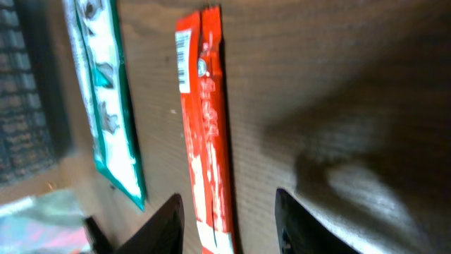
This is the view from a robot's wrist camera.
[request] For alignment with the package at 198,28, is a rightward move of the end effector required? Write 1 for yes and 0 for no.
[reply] 0
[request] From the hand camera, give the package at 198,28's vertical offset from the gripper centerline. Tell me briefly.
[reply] I'd say 68 millimetres up.
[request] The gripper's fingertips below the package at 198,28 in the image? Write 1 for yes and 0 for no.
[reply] 1.
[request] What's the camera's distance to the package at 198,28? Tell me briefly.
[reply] That's 116 millimetres.
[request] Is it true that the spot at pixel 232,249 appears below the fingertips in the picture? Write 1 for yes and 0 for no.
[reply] 1.
